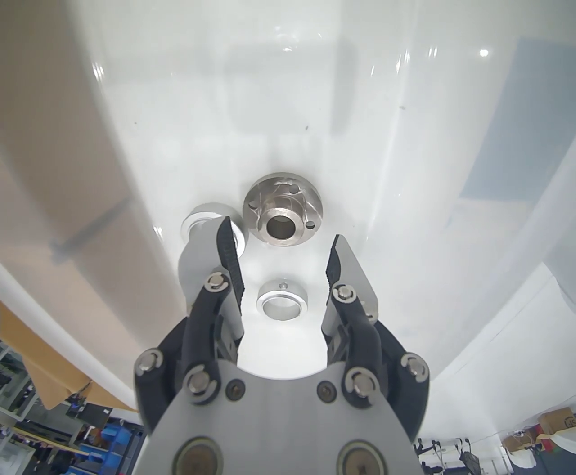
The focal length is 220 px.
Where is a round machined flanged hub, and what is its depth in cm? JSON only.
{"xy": [283, 208], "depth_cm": 12.9}
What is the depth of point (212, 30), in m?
0.10
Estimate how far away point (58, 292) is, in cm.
10.6
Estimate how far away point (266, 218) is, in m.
0.13
